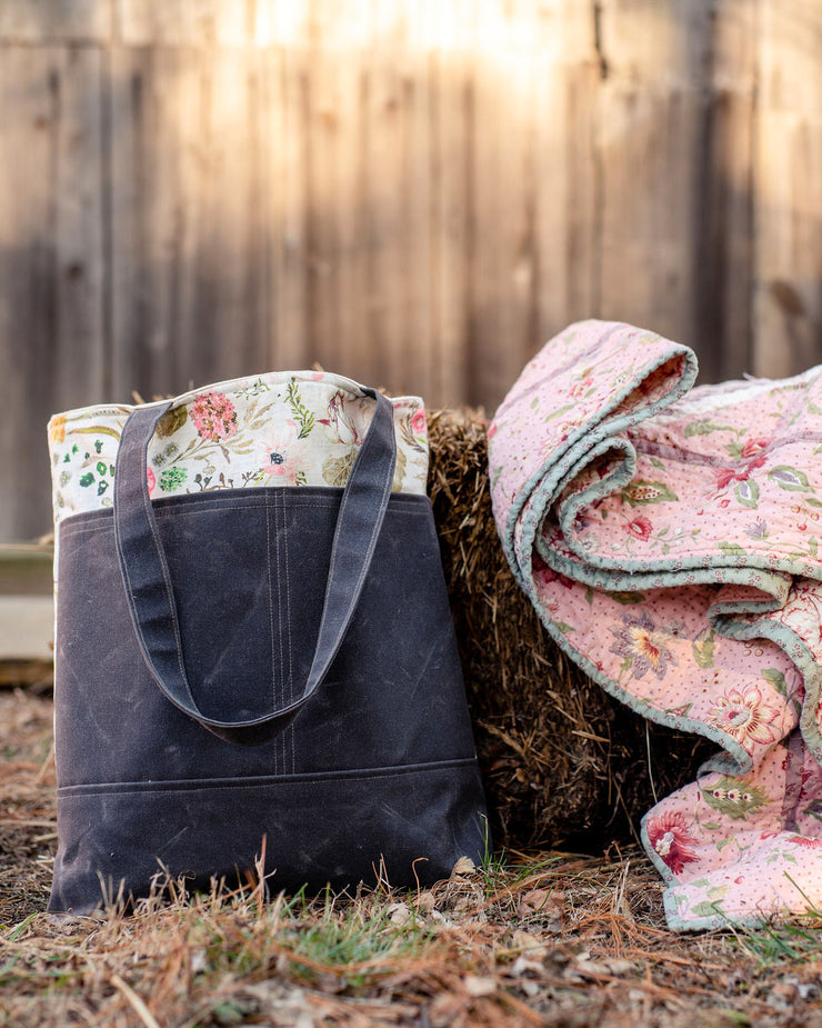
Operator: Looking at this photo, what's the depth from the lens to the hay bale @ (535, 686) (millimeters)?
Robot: The distance from the camera to the hay bale @ (535, 686) is 1307 millimeters.
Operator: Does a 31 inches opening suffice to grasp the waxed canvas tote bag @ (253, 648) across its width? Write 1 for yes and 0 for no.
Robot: 1
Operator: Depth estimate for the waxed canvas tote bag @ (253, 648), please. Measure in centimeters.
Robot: The range from the camera to the waxed canvas tote bag @ (253, 648) is 116.9 centimeters.
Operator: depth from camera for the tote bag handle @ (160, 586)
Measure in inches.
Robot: From the viewpoint of this photo, the tote bag handle @ (160, 586) is 45.5 inches away.
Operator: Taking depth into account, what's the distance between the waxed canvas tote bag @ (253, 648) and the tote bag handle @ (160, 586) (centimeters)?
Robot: The vector from the waxed canvas tote bag @ (253, 648) to the tote bag handle @ (160, 586) has a length of 9.0 centimeters.
